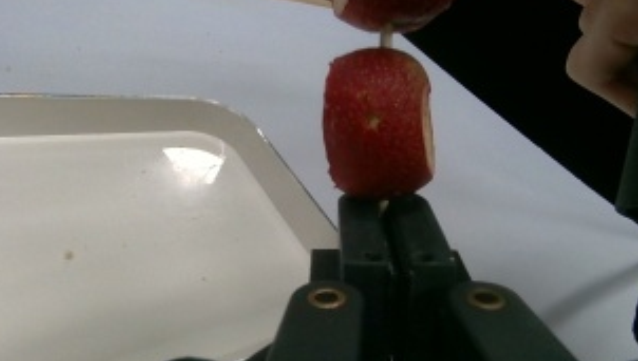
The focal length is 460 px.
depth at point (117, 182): 20.7 cm
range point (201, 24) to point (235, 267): 25.6 cm
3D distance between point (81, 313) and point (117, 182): 6.9 cm
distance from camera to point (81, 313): 15.4 cm
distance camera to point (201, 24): 38.1 cm
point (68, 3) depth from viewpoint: 32.5 cm
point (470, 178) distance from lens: 34.7 cm
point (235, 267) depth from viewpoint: 19.3 cm
